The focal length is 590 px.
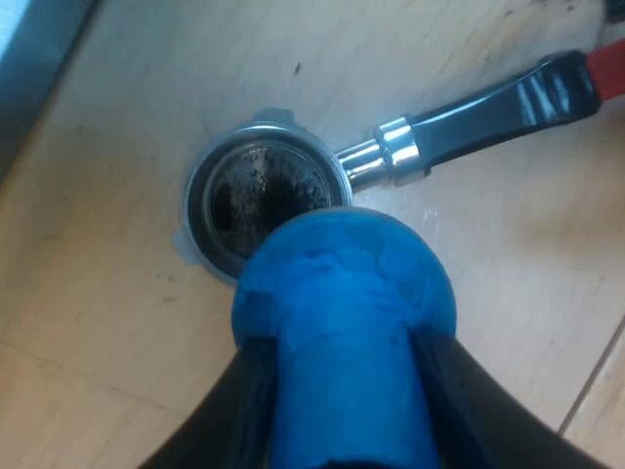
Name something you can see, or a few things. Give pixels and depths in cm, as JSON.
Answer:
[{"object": "metal holder", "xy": [264, 200], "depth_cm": 22.2}, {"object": "blue tamper", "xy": [342, 293], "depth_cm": 11.1}, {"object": "wooden table", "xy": [117, 322], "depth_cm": 24.0}]

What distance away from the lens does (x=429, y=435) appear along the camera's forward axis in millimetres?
94

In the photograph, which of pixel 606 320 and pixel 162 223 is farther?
pixel 606 320

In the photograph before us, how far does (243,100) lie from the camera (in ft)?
0.788

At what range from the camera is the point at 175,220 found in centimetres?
24.0

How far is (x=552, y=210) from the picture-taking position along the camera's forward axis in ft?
0.842

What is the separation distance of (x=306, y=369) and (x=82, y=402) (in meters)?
0.178

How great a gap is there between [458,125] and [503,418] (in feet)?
0.539

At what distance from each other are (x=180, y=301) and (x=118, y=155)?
6.3 cm

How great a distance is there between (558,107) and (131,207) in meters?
0.171

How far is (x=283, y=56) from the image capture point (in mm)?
241

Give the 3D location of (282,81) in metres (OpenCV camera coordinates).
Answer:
(-0.015, -0.068, 0.241)

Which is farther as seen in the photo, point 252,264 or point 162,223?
point 162,223

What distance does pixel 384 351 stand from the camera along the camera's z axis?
0.099m

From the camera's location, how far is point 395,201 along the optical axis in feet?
0.817

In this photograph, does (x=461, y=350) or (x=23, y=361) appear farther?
(x=23, y=361)

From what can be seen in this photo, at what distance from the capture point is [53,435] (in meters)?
0.240

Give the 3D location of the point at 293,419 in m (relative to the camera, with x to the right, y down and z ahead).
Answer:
(-0.004, 0.025, 0.088)
